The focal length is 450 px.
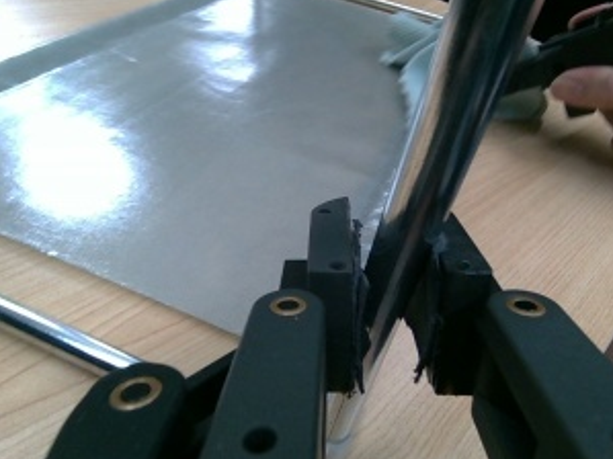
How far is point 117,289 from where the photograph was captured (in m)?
0.18

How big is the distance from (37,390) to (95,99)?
190 millimetres

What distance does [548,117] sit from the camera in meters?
0.35

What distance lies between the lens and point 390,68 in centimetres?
36.4

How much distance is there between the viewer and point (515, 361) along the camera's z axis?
0.202 feet

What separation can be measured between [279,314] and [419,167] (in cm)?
3.4

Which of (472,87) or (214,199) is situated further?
(214,199)

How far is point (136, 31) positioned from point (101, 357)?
28.9 cm

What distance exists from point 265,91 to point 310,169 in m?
0.09

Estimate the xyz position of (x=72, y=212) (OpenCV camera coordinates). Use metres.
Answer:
(-0.105, -0.008, 0.206)

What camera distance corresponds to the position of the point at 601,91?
0.25 meters

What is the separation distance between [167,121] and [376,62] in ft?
0.62

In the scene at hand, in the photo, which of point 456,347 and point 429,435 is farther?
point 429,435

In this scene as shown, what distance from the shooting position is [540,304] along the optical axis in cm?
7.2

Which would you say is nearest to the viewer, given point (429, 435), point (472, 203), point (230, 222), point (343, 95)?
point (429, 435)

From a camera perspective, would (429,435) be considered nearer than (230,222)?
Yes

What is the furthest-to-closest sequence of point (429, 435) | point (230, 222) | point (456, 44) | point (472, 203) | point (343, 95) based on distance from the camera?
point (343, 95) > point (472, 203) > point (230, 222) > point (429, 435) > point (456, 44)

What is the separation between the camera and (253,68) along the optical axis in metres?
0.34

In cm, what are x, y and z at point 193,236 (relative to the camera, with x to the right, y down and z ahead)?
(-5.0, 0.3, 20.4)

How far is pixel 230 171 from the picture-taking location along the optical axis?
0.24 m

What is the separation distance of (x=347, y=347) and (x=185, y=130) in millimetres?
216

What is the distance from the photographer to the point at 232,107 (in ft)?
0.95

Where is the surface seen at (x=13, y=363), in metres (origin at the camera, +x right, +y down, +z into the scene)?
(-0.096, 0.044, 0.152)
